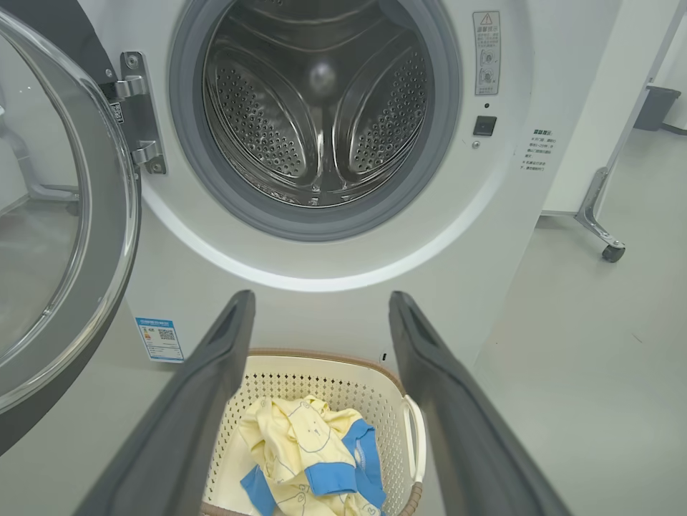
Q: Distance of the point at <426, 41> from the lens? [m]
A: 0.345 m.
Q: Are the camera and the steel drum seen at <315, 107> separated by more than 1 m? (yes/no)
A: No.
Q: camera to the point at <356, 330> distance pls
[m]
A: 0.564 m.
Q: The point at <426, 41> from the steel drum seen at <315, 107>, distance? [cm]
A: 36.4 cm.
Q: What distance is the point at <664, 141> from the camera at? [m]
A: 2.377 m.
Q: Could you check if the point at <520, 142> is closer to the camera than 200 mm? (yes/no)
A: No.
